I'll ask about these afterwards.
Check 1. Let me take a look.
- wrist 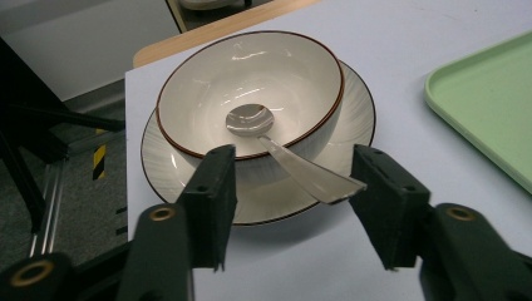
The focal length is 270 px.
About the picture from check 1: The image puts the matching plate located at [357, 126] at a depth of 19.5 cm.
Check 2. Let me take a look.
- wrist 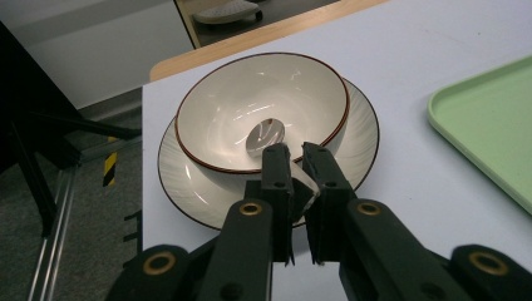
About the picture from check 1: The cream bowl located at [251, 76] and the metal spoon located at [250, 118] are 3.4 cm apart.
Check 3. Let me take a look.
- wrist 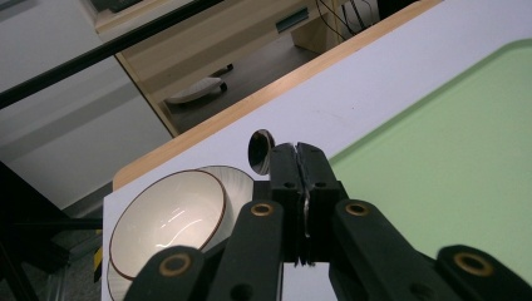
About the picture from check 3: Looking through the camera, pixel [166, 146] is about 51.1 cm away.
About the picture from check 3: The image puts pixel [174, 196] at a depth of 28.8 cm.
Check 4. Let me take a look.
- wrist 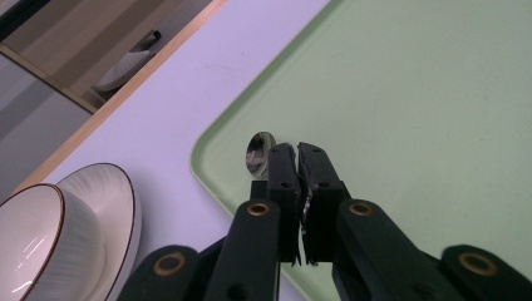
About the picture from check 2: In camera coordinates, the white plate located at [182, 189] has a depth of 20.7 cm.
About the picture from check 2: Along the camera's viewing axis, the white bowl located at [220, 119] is 21.2 cm out.
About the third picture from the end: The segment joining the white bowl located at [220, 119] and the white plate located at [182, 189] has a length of 6.0 cm.
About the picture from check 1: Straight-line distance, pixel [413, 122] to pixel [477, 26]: 15.0 cm.
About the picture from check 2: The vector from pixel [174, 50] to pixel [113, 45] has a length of 25.4 cm.
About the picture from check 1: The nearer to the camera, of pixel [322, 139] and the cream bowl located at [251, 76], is pixel [322, 139].
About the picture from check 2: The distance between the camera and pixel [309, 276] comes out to 17.2 cm.
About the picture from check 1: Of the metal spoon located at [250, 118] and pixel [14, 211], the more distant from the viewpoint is pixel [14, 211].
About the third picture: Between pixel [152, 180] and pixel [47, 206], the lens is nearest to pixel [152, 180].
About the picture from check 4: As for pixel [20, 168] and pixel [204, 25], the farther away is pixel [20, 168].
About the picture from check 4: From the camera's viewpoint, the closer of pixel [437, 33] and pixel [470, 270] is pixel [470, 270].
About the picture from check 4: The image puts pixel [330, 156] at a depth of 20.5 cm.
